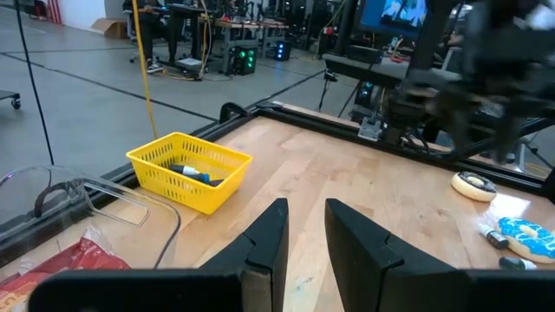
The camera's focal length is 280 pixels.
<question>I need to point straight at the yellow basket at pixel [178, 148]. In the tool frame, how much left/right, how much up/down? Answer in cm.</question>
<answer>The alignment correction needed for the yellow basket at pixel [178, 148] in the end effector's frame is 18.7 centimetres left and 9.3 centimetres down.</answer>
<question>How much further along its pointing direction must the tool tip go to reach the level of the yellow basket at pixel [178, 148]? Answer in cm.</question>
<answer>36.5 centimetres ahead.</answer>
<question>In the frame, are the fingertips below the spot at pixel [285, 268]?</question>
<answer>No.</answer>
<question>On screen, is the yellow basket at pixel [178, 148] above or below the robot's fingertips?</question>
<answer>In the picture, the yellow basket at pixel [178, 148] is above the robot's fingertips.</answer>
